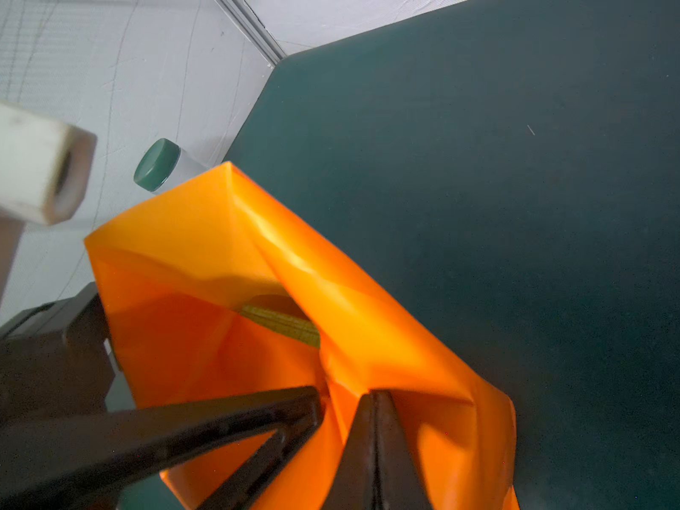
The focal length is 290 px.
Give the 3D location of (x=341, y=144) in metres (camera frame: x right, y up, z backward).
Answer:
(0.005, 0.147, -0.401)

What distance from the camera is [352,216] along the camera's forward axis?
0.334 m

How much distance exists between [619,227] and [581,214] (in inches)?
0.94

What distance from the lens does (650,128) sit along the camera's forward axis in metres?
0.181

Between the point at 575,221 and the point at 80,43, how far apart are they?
704 mm

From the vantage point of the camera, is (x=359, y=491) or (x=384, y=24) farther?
(x=384, y=24)

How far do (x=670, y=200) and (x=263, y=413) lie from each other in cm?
26.3

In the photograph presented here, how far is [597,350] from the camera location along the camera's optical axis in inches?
6.31

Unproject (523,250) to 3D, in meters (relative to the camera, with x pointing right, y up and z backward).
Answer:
(0.143, 0.003, -0.207)

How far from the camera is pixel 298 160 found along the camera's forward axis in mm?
452

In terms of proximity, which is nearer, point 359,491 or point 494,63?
point 359,491

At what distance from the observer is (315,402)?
0.349 ft

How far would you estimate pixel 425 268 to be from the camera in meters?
0.252

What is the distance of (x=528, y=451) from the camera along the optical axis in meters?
0.166

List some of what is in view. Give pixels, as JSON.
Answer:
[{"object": "gift box", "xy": [284, 326]}]

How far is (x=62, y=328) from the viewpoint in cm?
10.8

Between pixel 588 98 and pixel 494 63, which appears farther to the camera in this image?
pixel 494 63

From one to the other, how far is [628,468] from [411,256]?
0.611 ft
